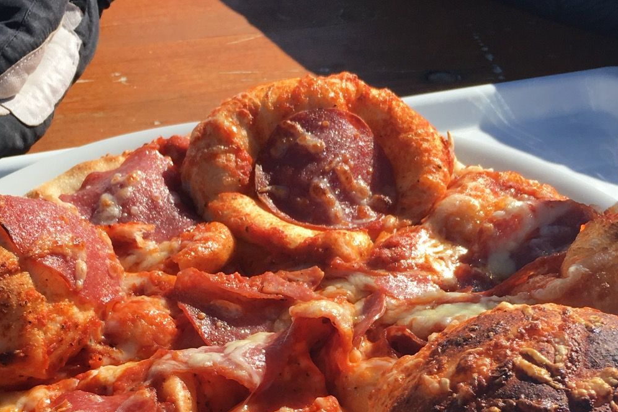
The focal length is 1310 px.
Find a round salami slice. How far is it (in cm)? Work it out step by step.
Position in the image: (324, 170)
Edges: (260, 154), (396, 188)
Apparent size = √((396 - 260)² + (188 - 154)²) = 140 px
Actual size ≈ 5.4 cm
Depth = focal length · actual size / apparent size = 1310 · 5.4 / 140 = 50.5 cm
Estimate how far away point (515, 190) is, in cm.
51.1
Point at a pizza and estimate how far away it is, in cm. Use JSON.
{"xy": [304, 405], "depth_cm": 42.0}
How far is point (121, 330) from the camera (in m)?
0.448
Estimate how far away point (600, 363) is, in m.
0.369
